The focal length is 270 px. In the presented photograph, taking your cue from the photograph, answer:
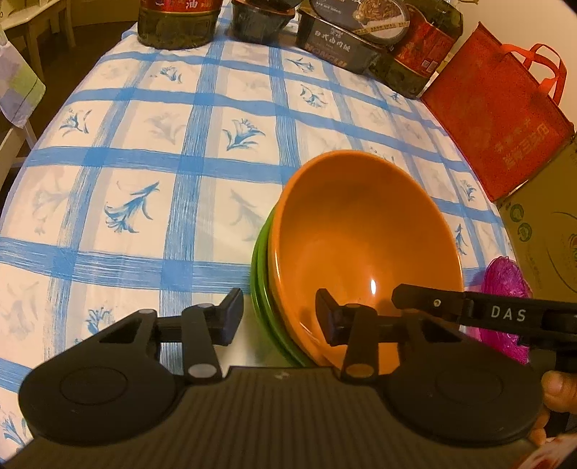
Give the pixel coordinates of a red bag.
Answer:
(505, 118)

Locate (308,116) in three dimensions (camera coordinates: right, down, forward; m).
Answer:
(0.041, -0.165, 0.372)

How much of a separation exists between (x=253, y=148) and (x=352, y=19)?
0.389 metres

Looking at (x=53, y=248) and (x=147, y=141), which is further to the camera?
(x=147, y=141)

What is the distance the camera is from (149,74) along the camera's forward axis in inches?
12.69

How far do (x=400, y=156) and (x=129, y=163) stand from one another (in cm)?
39.5

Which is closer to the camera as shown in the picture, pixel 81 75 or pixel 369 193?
pixel 369 193

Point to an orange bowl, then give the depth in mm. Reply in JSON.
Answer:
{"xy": [363, 245], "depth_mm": 206}

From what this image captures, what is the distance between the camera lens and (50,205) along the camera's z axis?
199 millimetres

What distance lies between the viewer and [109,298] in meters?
0.188

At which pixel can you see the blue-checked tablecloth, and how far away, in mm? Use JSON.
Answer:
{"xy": [162, 144], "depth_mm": 273}

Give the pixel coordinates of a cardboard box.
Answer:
(547,231)

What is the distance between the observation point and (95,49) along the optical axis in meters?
0.998

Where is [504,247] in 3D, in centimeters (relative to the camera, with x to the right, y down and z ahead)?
(45.4, 3.9, 40.5)

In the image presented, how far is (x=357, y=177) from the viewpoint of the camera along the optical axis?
17.6 centimetres

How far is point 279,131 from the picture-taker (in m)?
0.337

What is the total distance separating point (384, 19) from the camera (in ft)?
1.302

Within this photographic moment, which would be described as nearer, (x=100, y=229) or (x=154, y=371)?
(x=154, y=371)

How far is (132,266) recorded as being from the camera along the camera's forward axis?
0.207 metres

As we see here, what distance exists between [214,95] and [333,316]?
33.9 centimetres

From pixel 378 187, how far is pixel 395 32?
0.472 metres
